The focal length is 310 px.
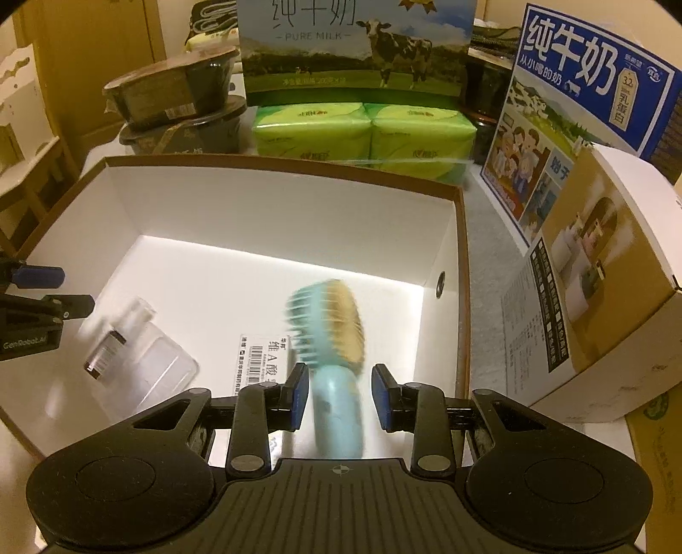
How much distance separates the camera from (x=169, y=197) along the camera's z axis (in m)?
0.269

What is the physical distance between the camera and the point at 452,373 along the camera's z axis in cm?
14.6

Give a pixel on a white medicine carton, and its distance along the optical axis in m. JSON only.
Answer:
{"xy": [260, 358], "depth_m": 0.225}

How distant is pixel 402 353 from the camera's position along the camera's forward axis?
0.259 meters

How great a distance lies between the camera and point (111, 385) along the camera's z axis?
22.6cm

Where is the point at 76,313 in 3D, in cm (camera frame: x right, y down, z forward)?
(-19.2, 1.3, 17.3)

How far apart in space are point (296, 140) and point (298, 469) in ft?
1.100

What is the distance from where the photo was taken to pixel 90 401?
0.215 m

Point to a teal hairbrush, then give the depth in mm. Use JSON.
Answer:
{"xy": [333, 354], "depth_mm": 218}

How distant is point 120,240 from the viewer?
0.301m

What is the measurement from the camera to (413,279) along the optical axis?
28.9 cm

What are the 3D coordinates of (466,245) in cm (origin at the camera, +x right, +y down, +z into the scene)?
(7.5, -3.0, 17.7)

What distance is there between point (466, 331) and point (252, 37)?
1.205ft

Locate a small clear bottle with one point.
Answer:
(115, 337)

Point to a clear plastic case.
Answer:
(158,367)

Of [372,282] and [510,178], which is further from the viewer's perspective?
[510,178]

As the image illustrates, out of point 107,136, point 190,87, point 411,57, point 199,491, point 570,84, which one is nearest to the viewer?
point 199,491

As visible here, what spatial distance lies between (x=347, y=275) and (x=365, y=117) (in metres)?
0.183

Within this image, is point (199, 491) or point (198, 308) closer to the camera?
point (199, 491)

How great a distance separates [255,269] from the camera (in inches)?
11.97

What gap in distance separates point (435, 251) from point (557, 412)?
0.556 ft
